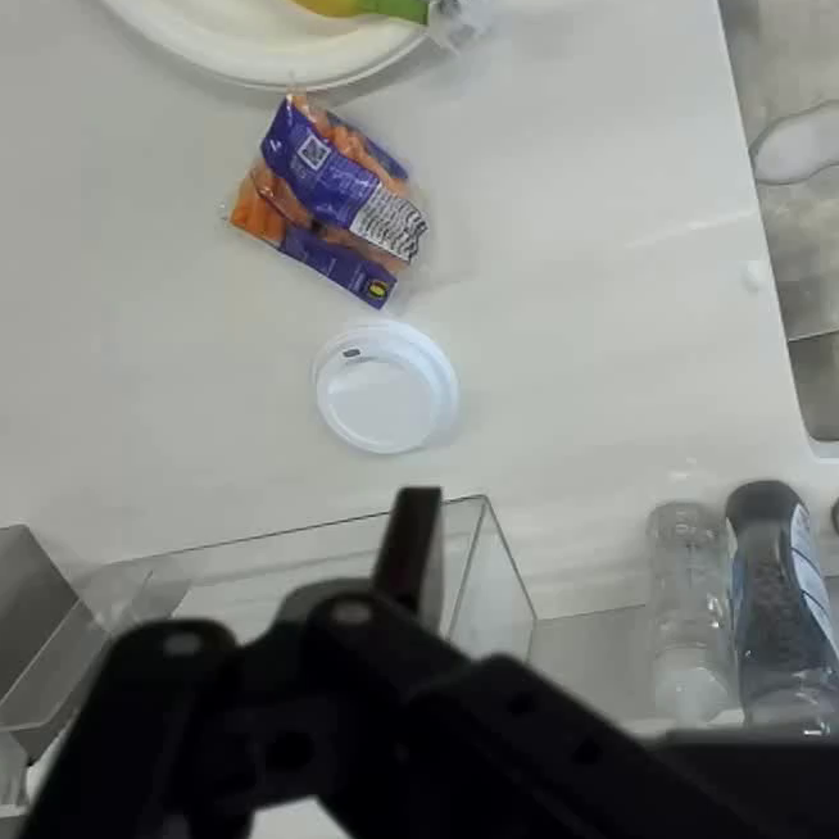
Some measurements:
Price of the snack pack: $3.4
Find the true width of the round white lid located at (386,386). Answer in centimetres. Just the number. -> 8.8
How far from the camera would you say the round white lid located at (386,386) is, in centimetres? Just the number. -> 56.3
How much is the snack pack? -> The snack pack costs $3.4.
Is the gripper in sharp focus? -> No, it's blurry
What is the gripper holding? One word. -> Nothing
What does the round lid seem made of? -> White plastic
